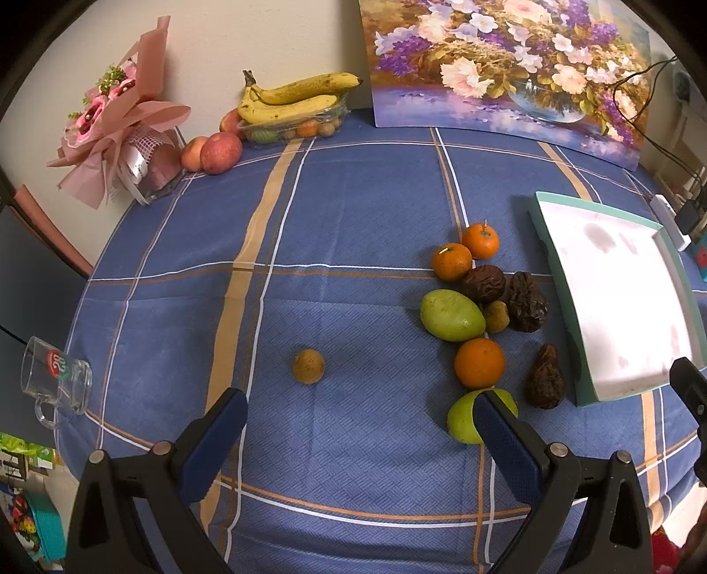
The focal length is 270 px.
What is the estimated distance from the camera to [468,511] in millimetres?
147

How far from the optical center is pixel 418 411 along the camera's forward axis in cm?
18.9

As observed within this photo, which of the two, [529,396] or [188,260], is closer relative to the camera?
[529,396]

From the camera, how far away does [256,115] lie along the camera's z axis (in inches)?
13.12

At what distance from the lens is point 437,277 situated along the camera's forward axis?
236 mm

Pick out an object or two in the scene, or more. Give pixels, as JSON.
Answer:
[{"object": "glass mug", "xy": [58, 380]}]

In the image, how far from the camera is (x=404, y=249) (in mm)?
253

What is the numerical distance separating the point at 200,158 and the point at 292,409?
417 millimetres

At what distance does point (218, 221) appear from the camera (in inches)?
12.24

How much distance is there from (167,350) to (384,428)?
0.761 ft

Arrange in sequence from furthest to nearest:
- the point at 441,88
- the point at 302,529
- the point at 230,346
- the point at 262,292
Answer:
1. the point at 441,88
2. the point at 262,292
3. the point at 230,346
4. the point at 302,529

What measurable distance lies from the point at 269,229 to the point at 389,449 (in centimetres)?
25.3

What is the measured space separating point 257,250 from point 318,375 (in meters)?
0.159

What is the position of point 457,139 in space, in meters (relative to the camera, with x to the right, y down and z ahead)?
(0.152, -0.259, 0.333)

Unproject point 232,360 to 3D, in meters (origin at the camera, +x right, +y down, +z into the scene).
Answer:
(-0.113, 0.045, 0.224)

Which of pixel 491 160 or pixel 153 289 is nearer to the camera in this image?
pixel 153 289

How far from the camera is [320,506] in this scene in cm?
16.3

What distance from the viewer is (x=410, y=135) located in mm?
349
